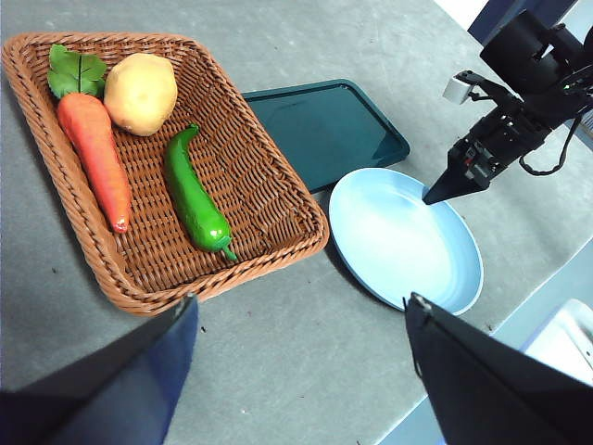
If this photo were printed as a transparency, would the carrot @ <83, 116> appear on the left or right when viewed face-down?
1. right
2. left
Answer: 1
The yellow potato gets reached by a sideways scan starting at the image centre if the scan goes which way, left or right?
1. right
2. left
Answer: 2
Would sliding the carrot a little leftward in the image bring it nearer to the long glossy green pepper @ <207, 224>?
1. yes
2. no
Answer: 2
Which half of the photo would a careless crop have to discard to lose the yellow potato, left or right?
1. left
2. right
Answer: 1
